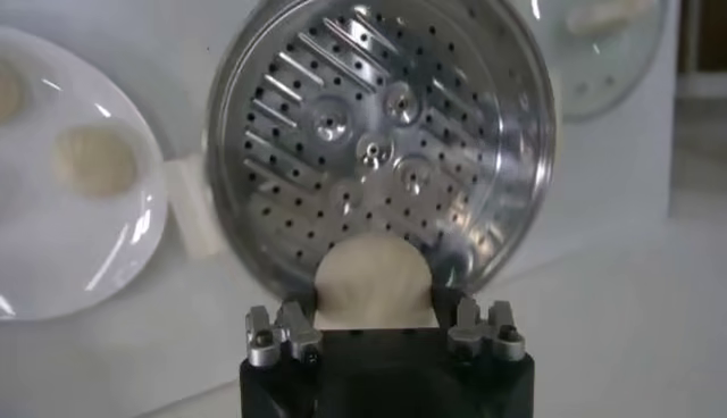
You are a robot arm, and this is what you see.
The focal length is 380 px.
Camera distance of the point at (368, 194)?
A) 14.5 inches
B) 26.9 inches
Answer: A)
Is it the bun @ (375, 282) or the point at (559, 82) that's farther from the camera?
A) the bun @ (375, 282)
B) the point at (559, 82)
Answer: B)
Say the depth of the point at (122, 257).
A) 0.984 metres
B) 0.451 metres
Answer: B)
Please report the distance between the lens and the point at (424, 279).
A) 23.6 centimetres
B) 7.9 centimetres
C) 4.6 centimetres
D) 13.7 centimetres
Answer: A)
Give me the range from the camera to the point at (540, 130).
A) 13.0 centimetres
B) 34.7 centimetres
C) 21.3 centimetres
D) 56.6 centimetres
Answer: B)
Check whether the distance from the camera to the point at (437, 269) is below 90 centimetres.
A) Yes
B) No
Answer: A)
